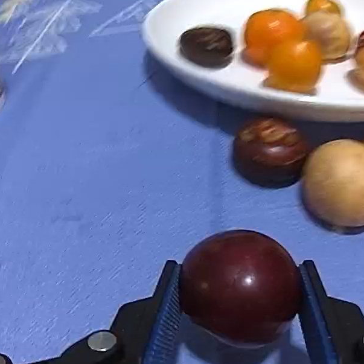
Can you estimate how wide the dark red plum at (x=241, y=287) actually is? Round it. Tell me briefly. Somewhere near 0.04 m.
depth from camera for the tan ball at (x=344, y=182)
Round it. Tell me briefly. 0.17 m from the camera.
